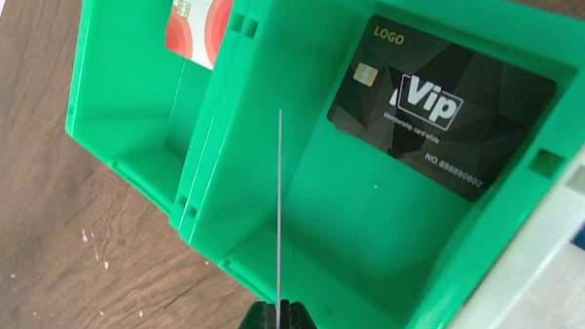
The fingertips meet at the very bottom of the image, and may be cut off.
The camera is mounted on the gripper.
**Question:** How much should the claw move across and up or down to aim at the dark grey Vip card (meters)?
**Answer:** right 0.078; up 0.031

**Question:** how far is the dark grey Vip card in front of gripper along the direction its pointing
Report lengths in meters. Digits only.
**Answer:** 0.098

